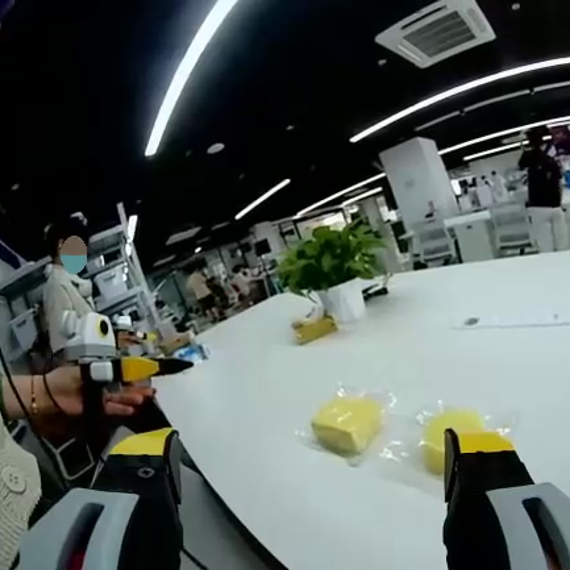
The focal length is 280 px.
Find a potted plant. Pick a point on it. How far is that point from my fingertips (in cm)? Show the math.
Where the fingertips would meet: pixel (334, 424), depth ≈ 12.8 cm
Potted plant: pixel (325, 266), depth ≈ 80.4 cm
Forward = object depth - fingertip depth = 80.4 - 12.8 = 67.6 cm
Right of the fingertips ≈ 3.1 cm
Down from the fingertips ≈ -18.7 cm
Total distance = sqrt(forward^2 + right^2 + down^2) = sqrt(67.6^2 + 3.1^2 + (-18.7)^2) = 70.2 cm
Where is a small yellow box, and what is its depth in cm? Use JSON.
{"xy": [345, 424], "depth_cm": 36.5}
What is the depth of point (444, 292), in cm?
84.0
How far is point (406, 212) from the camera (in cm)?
519.1
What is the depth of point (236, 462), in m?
0.410
